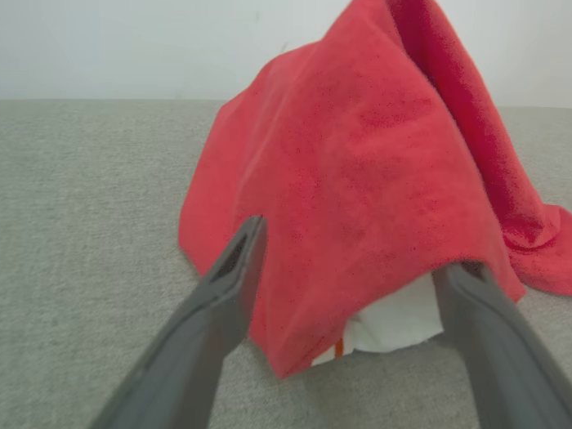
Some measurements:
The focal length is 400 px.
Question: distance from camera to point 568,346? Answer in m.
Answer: 0.180 m.

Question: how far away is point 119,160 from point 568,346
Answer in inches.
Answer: 10.7 in.

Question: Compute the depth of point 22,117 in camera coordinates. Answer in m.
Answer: 0.272 m.

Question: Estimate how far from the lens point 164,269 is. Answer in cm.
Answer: 18.7 cm.

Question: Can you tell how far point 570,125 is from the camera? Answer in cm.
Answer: 44.3 cm.

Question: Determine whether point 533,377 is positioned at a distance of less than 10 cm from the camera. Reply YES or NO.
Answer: YES.

